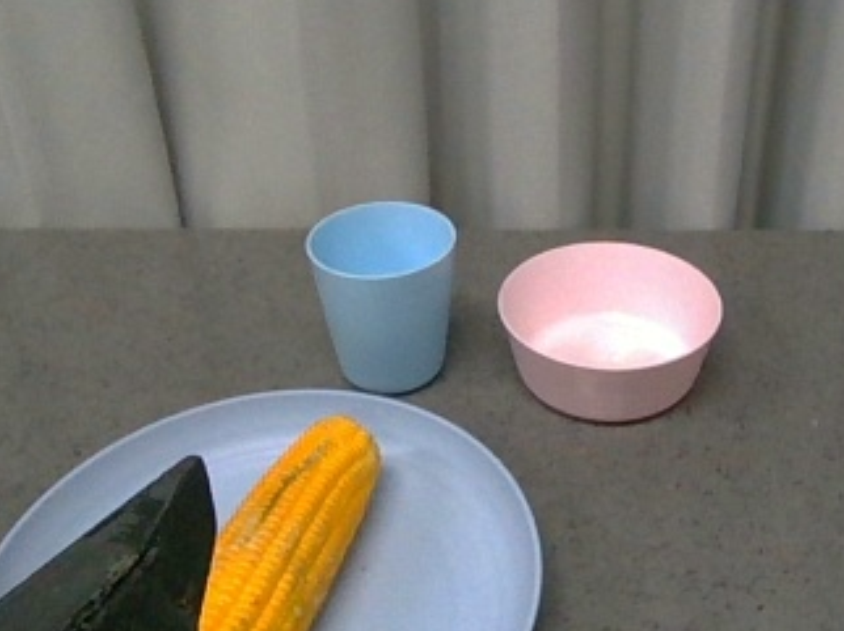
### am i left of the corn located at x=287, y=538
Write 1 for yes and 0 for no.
0

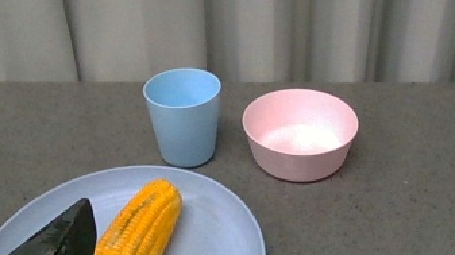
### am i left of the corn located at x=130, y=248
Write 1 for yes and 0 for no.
0

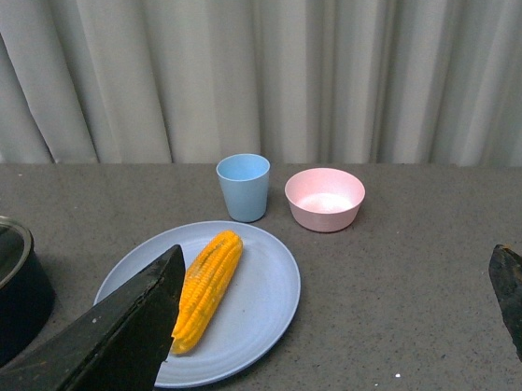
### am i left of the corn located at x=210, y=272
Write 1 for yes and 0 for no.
0

